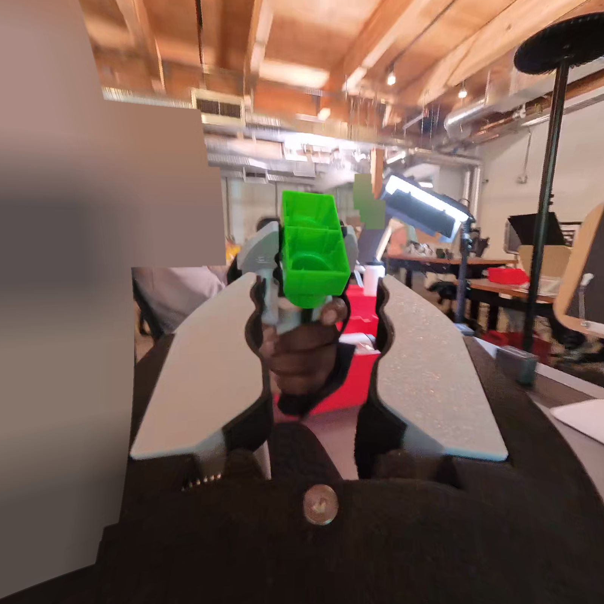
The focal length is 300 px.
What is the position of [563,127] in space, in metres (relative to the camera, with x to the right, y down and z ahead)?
(3.829, -2.557, 4.115)

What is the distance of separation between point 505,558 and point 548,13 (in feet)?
14.094

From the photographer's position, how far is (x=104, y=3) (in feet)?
11.091

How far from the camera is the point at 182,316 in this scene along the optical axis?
1.038 meters

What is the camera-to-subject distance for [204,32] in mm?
3730

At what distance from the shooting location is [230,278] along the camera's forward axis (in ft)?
0.742

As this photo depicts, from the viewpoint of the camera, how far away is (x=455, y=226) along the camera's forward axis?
0.929m

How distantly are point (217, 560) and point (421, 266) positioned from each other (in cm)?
315.1

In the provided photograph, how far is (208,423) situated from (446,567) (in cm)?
5.0

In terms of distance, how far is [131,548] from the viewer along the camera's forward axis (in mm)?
47

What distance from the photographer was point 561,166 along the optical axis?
415.7cm

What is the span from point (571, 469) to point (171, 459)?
79mm

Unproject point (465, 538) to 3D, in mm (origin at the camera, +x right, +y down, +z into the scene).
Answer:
(25, 36, 46)

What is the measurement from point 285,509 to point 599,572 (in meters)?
0.049

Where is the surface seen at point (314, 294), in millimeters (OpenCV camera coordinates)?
(8, -5, 163)

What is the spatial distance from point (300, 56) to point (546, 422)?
5.225m

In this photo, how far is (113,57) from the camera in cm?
412.0

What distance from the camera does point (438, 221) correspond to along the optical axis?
924 mm
